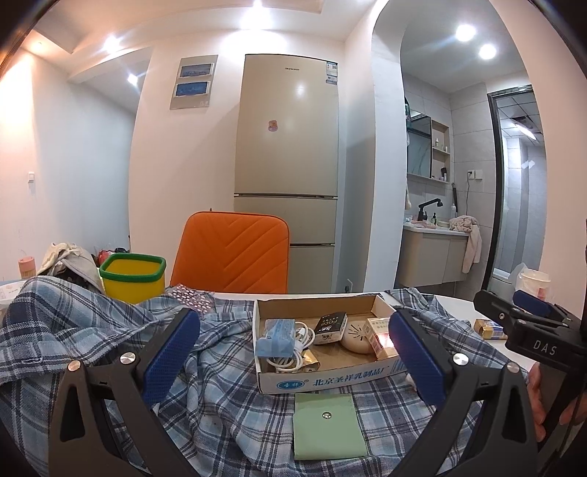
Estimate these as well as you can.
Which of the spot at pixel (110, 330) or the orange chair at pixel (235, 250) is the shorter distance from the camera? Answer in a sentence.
It looks like the spot at pixel (110, 330) is nearer.
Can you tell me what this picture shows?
A gripper faces a plaid-covered surface holding a shallow box of small items and a flat green square, with an orange chair, a tall fridge and a washbasin area behind.
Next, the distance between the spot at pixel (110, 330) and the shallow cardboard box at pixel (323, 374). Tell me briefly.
Straight line: 232 millimetres.
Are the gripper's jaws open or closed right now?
Wide open
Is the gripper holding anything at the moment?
No, there is nothing between its fingers.
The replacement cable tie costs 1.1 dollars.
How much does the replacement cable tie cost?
1.1 dollars
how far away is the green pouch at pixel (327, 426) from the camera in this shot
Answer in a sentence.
The depth is 176 millimetres.
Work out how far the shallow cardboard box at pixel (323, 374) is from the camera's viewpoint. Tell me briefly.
Maybe 226 millimetres.
